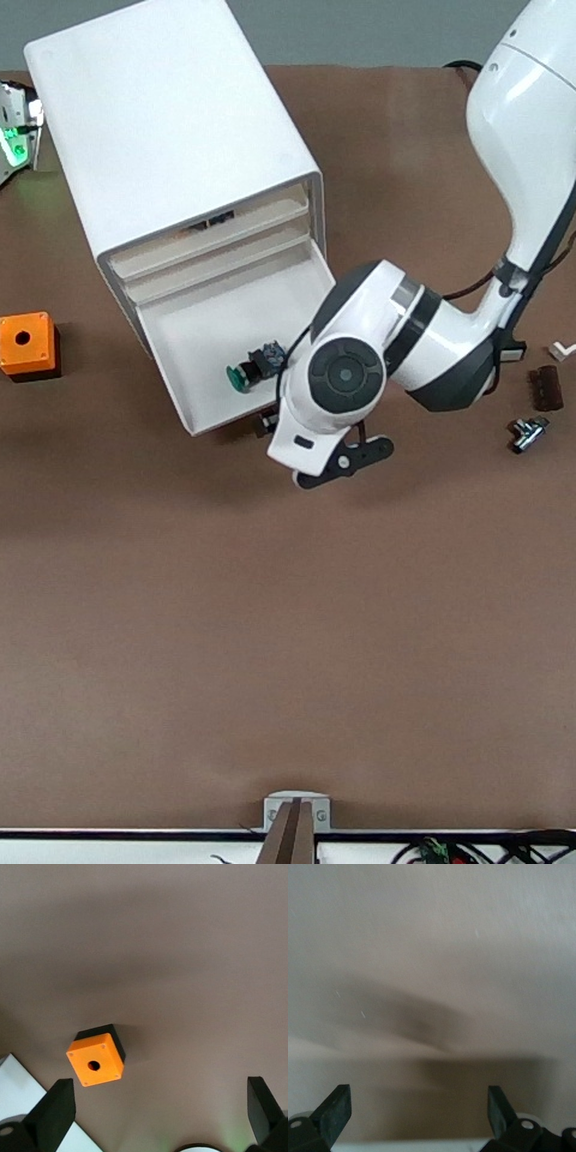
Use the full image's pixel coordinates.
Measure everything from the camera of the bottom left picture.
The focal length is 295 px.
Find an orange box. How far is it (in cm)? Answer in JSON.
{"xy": [96, 1056], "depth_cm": 49.8}
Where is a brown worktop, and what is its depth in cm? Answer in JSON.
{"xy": [239, 905], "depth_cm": 46.7}
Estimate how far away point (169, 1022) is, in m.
0.547
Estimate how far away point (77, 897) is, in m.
0.460
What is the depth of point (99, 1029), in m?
0.544
